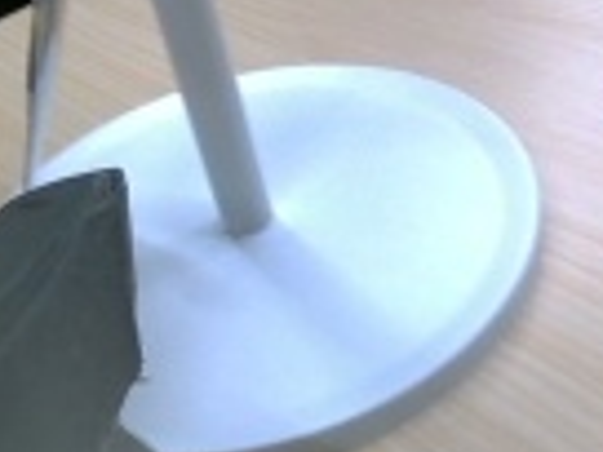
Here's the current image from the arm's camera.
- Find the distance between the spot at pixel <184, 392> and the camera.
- 28.8cm
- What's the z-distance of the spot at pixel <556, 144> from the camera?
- 35.9cm
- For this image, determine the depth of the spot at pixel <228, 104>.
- 31.2cm
